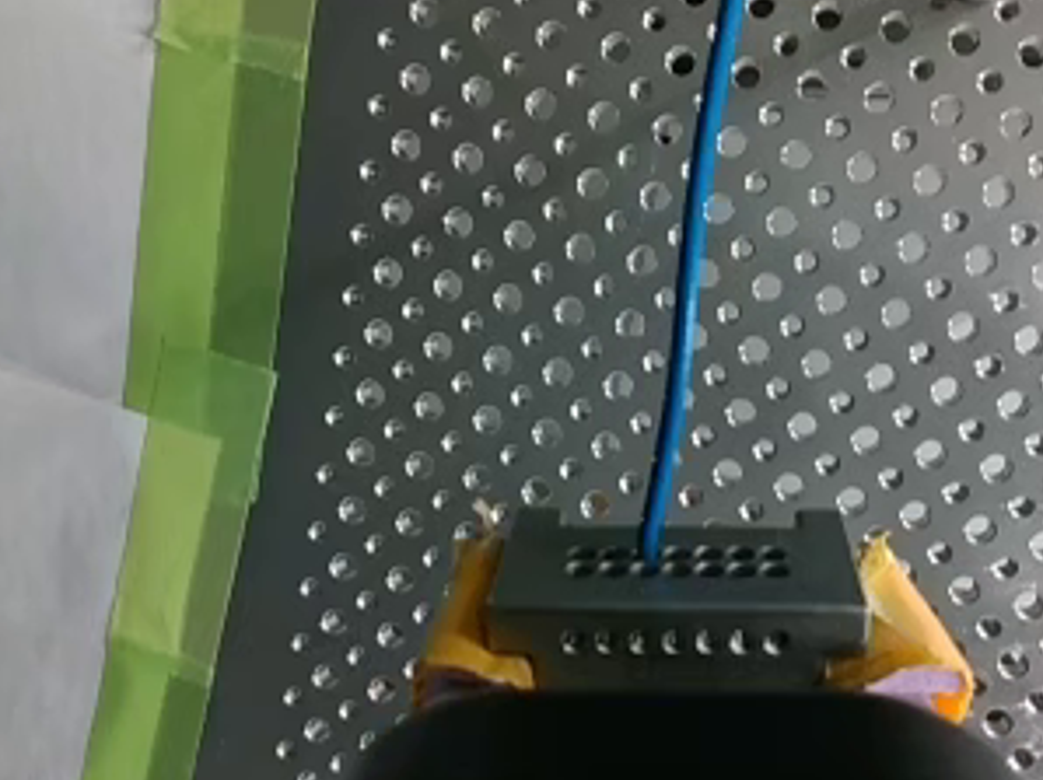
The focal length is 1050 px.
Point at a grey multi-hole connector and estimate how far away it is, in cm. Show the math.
Pixel: (726, 617)
Edges: (491, 599), (862, 599)
Span in the image = 862 - 491 = 371 px
True span: about 4.2 cm
Distance = focal length * true span / span in the image = 1050 * 4.2 / 371 = 11.9 cm
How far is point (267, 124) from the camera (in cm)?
33.5
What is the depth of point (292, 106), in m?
0.33
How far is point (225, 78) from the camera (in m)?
0.33
